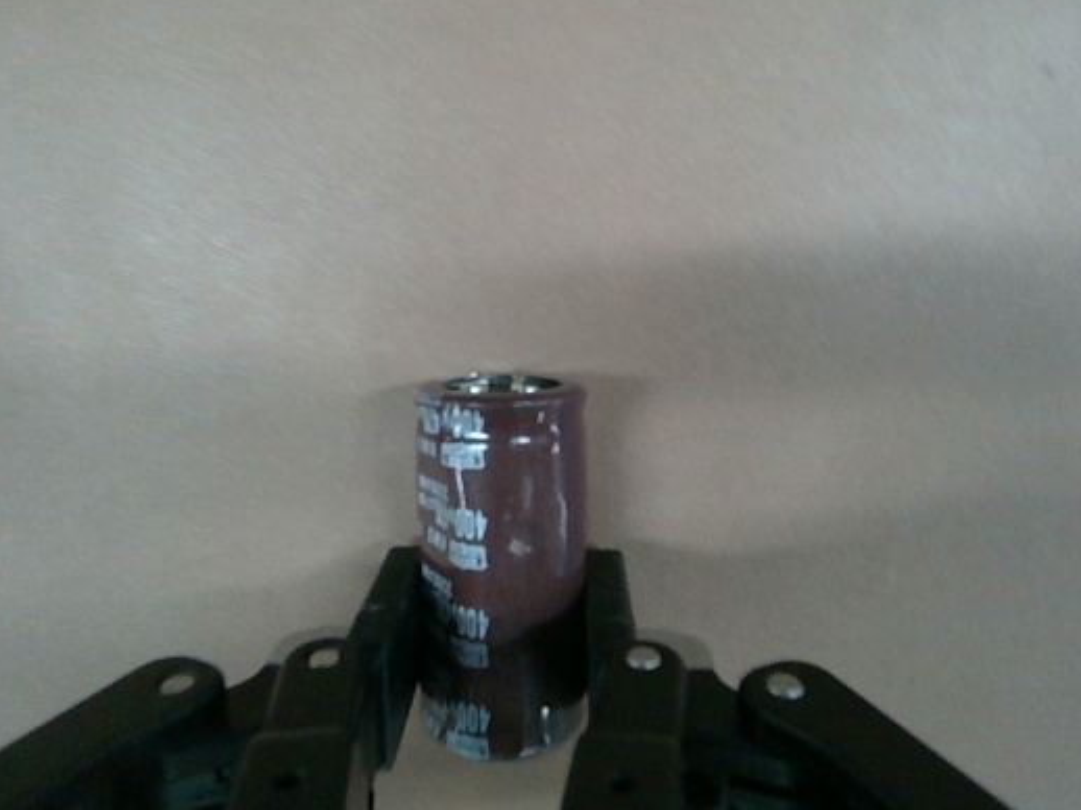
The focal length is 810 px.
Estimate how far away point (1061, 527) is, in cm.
16.3
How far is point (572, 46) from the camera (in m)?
0.158
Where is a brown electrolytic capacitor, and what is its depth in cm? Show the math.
Pixel: (501, 470)
Edges: (501, 374), (501, 758)
Size in the image = 758 - 374 = 384 px
Real size: about 6.6 cm
Depth = focal length * real size / size in the image = 810 * 6.6 / 384 = 13.9 cm
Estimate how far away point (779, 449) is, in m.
0.162
